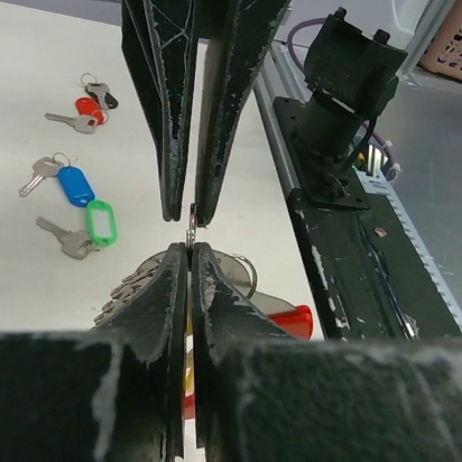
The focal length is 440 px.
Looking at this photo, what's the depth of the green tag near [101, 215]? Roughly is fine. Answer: ~36 cm
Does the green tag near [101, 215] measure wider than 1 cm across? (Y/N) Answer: Y
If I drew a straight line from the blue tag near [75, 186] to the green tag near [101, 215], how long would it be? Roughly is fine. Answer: ~4 cm
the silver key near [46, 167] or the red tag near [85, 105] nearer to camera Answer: the silver key
